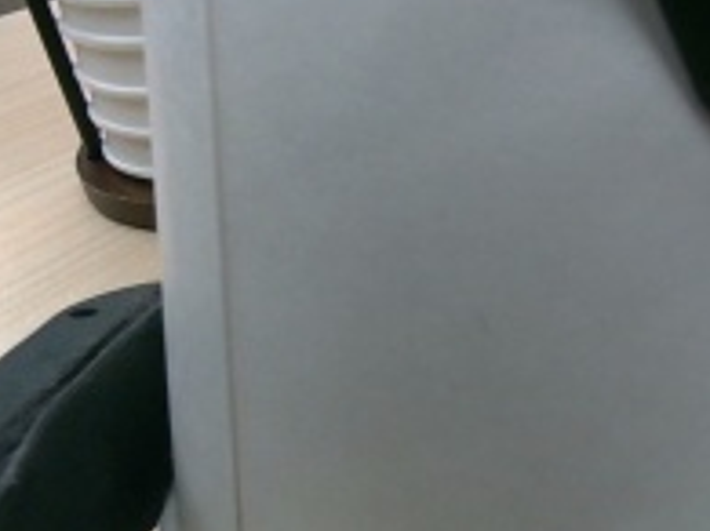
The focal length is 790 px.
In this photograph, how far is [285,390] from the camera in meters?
0.063

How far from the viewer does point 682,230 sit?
0.171ft

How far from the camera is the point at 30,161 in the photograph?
34.4cm

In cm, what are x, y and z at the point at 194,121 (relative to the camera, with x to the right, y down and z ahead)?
(-1.2, -1.1, 6.3)

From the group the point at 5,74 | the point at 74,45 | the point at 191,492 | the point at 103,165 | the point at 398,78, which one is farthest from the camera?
the point at 5,74

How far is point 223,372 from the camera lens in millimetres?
67

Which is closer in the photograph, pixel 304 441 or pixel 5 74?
pixel 304 441

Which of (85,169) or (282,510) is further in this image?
(85,169)

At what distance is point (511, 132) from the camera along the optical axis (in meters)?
0.052

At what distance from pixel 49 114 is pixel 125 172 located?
0.117m

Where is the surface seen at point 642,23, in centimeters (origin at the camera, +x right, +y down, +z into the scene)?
(1.9, -1.6, 5.0)

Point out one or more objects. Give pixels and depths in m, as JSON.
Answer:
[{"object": "cup", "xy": [518, 270], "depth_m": 0.054}]

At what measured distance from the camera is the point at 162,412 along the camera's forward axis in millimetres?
88

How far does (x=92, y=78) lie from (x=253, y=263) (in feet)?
0.760

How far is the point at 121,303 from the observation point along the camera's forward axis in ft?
0.292

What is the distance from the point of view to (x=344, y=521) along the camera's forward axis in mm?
63

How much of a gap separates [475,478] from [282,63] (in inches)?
1.30
